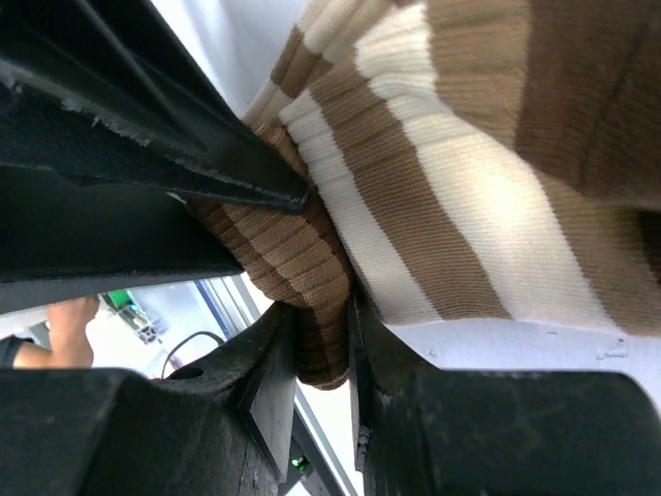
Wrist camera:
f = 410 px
the surface at (473,226) distance from the surface at (211,21) (cm): 10.8
distance the surface at (338,427) to the surface at (269,248) (cm): 19.0
the surface at (321,105)-to-surface at (211,21) depth gap (cm): 3.0
the surface at (473,226) depth (cm): 9.1
the surface at (82,136) to the surface at (195,373) dist (cm): 4.5
the surface at (82,136) camera distance (cm): 6.7
the surface at (269,248) depth from viewpoint (cm): 11.9
